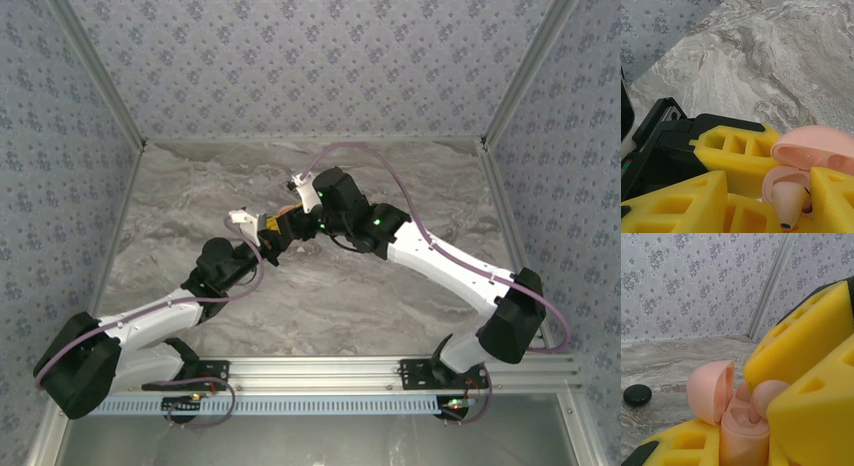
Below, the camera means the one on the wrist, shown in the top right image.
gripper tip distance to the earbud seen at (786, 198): 10 millimeters
